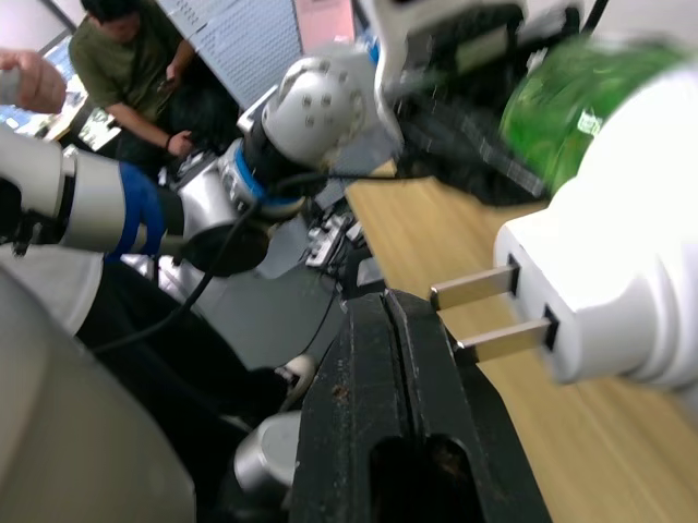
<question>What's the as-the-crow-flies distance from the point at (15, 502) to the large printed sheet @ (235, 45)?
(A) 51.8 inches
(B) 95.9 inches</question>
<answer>(A)</answer>
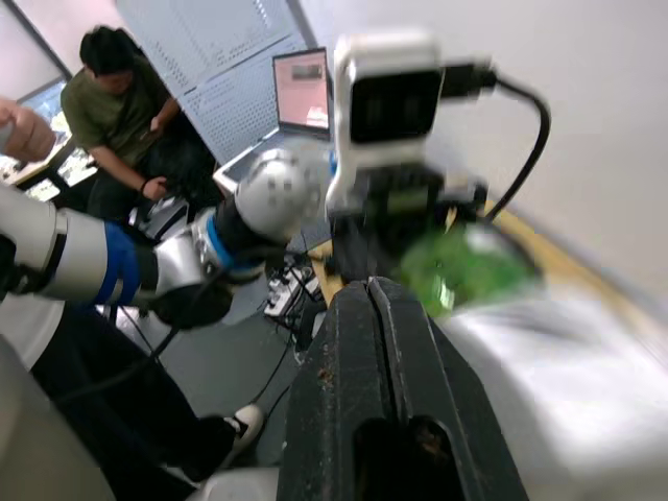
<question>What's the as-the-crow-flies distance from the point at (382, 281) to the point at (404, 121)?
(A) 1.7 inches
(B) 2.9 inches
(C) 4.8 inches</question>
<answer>(C)</answer>
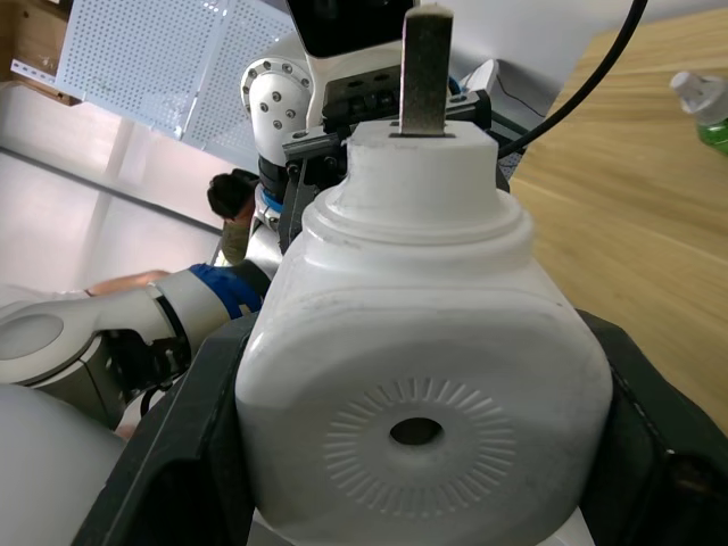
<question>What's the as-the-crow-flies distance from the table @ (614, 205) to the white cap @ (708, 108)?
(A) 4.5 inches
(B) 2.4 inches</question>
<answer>(A)</answer>
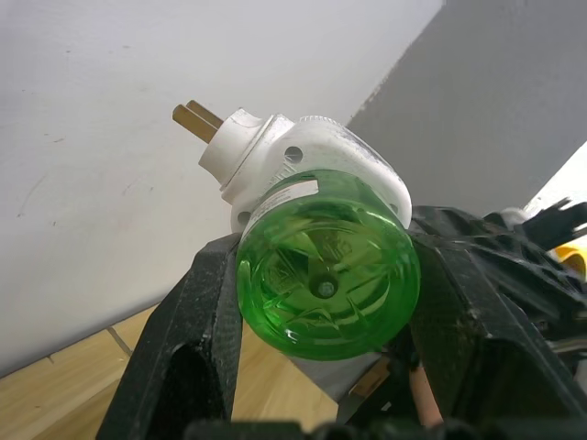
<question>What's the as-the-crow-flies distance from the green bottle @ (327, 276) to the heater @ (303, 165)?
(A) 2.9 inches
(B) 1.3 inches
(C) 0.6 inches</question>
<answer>(B)</answer>
